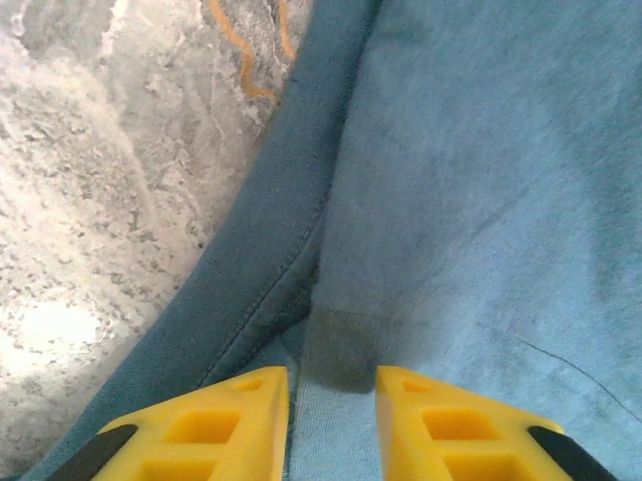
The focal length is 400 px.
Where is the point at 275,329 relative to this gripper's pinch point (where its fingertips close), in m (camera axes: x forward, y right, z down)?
(0.001, -0.013, -0.014)

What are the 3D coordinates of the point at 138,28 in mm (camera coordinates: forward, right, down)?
(73, -35, -40)

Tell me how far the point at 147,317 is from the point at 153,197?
0.028m

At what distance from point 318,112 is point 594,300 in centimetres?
9.3

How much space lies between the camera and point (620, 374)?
12.0cm

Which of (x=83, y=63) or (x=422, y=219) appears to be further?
(x=422, y=219)

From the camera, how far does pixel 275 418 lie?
7.6cm

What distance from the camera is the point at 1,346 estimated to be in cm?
8.3

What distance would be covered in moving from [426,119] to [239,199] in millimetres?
45

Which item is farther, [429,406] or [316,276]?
[316,276]

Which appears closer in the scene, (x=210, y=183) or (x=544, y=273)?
(x=210, y=183)

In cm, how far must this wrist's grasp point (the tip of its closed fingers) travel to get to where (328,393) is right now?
0.5

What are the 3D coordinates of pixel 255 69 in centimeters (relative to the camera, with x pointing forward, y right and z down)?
(8.1, -1.5, -3.6)

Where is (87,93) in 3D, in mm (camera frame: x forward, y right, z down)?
(74, -45, -28)

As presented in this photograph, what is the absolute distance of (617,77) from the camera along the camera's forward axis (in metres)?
0.093

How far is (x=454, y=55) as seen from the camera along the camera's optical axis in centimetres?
8.5

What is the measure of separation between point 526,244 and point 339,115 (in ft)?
0.195

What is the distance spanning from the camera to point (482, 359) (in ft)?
0.360

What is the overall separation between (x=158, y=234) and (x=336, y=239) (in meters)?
0.039

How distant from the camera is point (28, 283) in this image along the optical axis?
81 mm

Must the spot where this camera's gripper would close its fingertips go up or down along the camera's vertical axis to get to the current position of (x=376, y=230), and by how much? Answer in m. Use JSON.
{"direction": "up", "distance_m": 0.037}

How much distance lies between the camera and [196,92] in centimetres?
7.9

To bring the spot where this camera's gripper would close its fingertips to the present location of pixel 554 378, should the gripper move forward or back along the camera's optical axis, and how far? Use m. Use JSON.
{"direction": "forward", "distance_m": 0.023}

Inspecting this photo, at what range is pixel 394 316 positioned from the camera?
0.097m

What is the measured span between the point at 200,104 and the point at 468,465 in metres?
0.080
